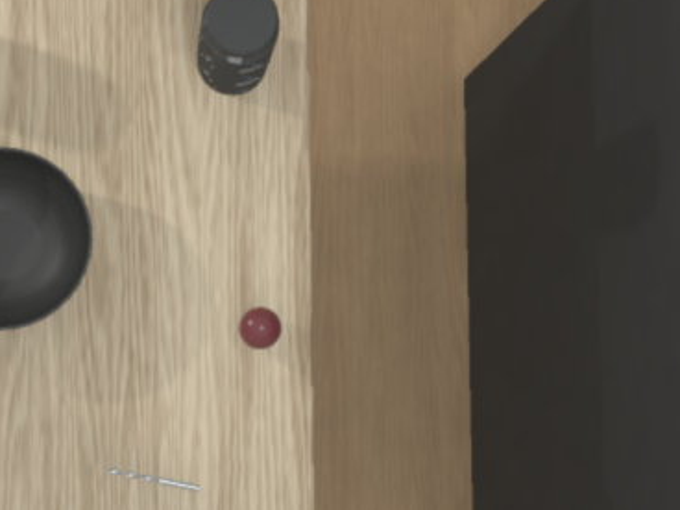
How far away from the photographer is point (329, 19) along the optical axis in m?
2.075

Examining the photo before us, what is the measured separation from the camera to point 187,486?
1218 mm

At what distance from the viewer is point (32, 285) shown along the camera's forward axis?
1.216 meters

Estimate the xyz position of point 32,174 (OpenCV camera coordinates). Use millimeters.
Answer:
(-283, -74, 1206)

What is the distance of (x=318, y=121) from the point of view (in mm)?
2058

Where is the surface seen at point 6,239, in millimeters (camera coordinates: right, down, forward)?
(-311, -15, 1219)

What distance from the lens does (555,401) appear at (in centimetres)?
161.9

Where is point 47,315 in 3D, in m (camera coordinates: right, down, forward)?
(-0.260, 0.053, 1.165)

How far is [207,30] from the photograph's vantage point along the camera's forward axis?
43.80 inches

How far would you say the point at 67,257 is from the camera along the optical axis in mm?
1213

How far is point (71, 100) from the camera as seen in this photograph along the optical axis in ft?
4.079

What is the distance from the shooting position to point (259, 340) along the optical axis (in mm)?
1211
